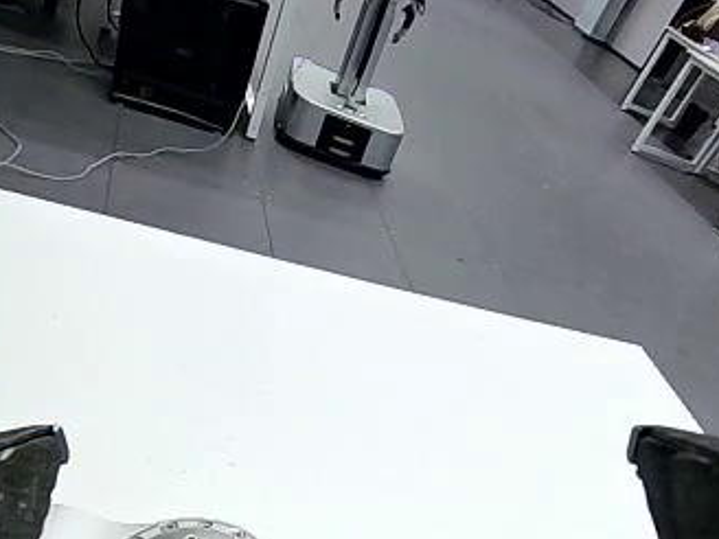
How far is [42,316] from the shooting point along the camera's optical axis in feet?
1.556

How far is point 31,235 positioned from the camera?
0.543 m

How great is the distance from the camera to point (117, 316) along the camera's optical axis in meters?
0.500

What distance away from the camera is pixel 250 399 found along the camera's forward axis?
476mm

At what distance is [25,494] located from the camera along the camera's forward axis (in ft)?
0.281

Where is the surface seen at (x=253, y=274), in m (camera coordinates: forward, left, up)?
(0.605, 0.095, -0.006)

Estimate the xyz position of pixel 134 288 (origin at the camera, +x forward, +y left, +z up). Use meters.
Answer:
(0.533, 0.178, -0.016)

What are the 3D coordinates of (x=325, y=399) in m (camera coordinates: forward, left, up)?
(0.504, 0.026, -0.100)

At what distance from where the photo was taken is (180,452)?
41.6cm

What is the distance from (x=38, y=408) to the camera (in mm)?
408

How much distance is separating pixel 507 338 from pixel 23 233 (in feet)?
1.453

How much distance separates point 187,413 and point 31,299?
146 mm

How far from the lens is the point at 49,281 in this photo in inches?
19.95

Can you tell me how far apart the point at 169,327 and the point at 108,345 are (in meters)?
0.051

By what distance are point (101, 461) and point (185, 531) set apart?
0.610 ft

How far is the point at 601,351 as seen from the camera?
2.343 ft

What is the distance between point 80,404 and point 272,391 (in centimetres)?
13.6
